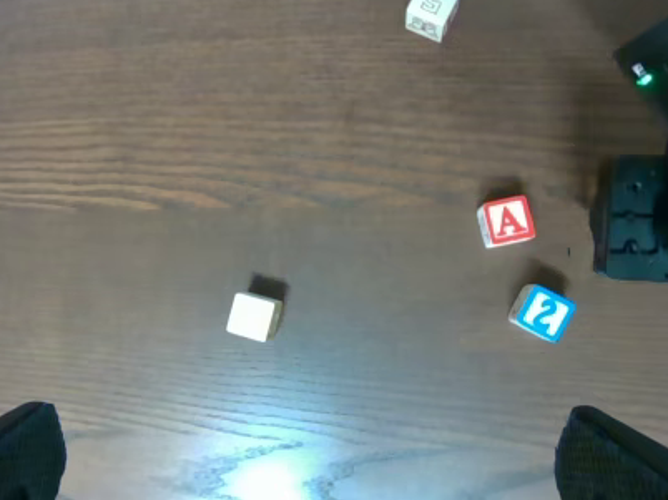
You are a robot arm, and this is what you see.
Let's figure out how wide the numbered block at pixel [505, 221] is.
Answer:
3.5 centimetres.
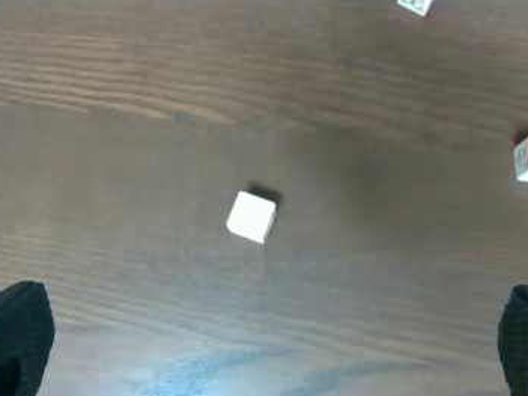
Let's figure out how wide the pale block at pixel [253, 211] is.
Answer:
3.2 centimetres.
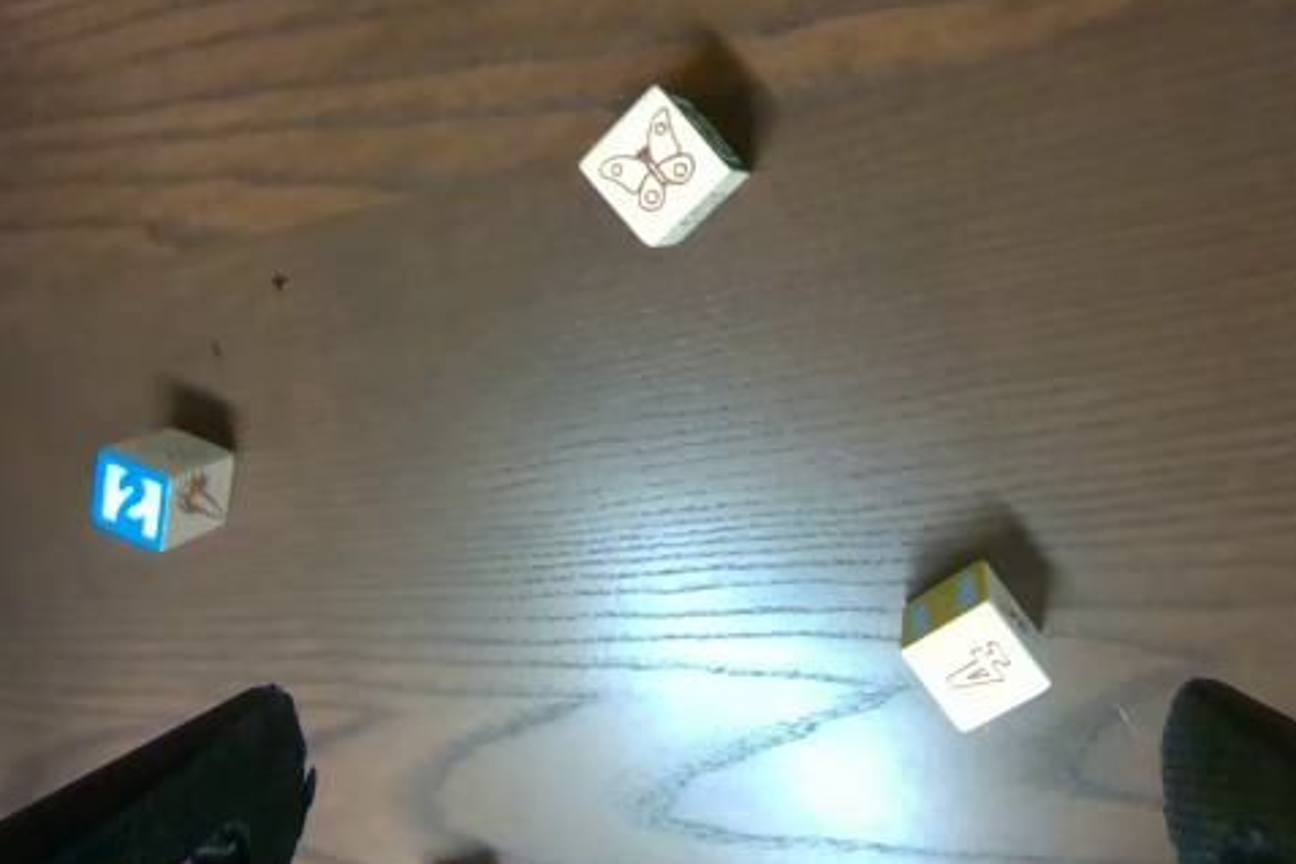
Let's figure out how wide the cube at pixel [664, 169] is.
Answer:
3.3 centimetres.
